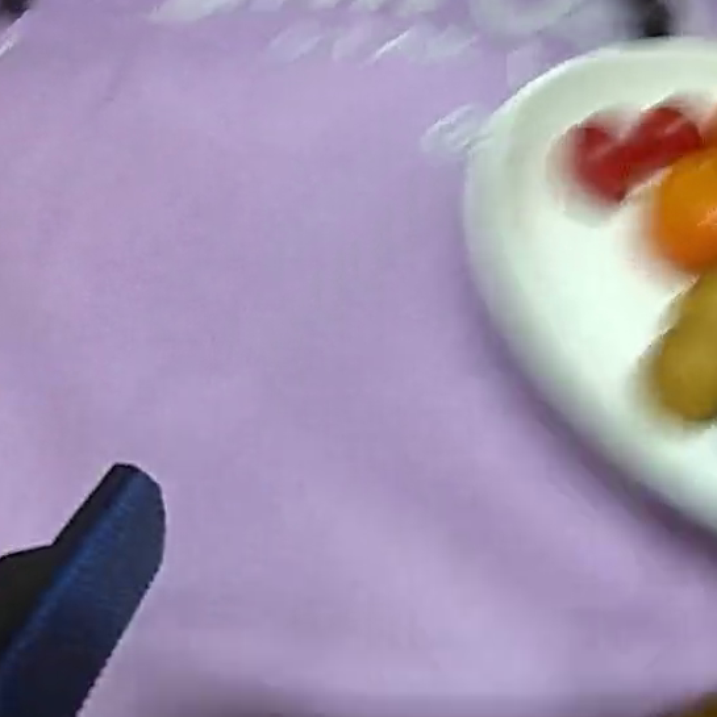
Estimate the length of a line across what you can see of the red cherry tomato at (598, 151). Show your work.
Physical size ≈ 3.2 cm
Edges: (586, 121), (618, 202)
Apparent size = sqrt((618 - 586)^2 + (202 - 121)^2) = 87 px
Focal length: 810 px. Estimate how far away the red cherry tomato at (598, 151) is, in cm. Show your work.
Depth = focal length * physical size / apparent size = 810 * 3.2 / 87 = 29.8 cm
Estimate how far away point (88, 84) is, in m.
0.306
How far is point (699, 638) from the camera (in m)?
0.174
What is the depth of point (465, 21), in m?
0.381
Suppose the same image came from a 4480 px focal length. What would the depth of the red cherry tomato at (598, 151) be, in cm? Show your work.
Depth = focal length * physical size / apparent size = 4480 * 3.2 / 87 = 164.8 cm
